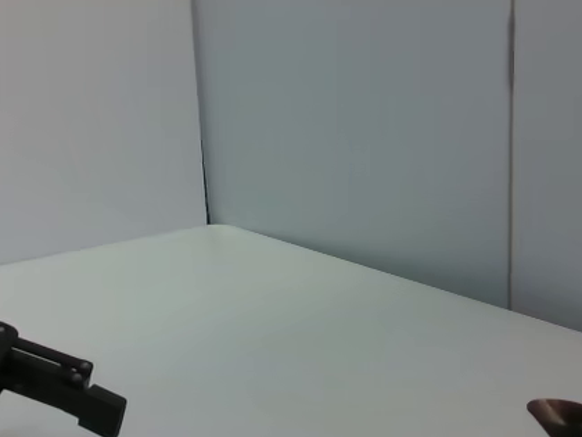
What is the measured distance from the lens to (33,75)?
781 mm

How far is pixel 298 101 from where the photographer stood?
2.546 feet

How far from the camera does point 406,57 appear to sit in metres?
0.669

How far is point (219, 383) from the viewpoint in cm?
50.1

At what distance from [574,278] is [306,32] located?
1.034 ft

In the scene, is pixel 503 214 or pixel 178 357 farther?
pixel 503 214

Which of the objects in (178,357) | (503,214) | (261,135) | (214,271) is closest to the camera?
(178,357)

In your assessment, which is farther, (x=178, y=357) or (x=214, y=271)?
(x=214, y=271)

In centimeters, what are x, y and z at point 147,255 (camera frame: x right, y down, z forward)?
(-13.8, 3.6, 80.1)

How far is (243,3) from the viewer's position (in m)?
0.806

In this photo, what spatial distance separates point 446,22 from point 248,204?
31.0 cm

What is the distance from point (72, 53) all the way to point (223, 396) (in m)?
0.443

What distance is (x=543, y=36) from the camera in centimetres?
57.5

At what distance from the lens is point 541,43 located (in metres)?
0.578

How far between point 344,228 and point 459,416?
0.332 metres

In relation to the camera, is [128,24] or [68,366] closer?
[68,366]

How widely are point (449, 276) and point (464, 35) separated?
187 mm

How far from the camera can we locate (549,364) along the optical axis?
51.5cm

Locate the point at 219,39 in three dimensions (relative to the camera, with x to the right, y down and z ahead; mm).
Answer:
(-72, -179, 847)

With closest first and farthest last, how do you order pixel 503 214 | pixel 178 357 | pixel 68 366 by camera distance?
pixel 68 366 → pixel 178 357 → pixel 503 214

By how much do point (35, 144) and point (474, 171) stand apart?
1.350 feet

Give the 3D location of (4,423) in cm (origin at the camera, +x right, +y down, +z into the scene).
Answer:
(-15.9, 11.4, 45.7)

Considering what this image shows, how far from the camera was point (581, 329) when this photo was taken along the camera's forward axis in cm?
59.2
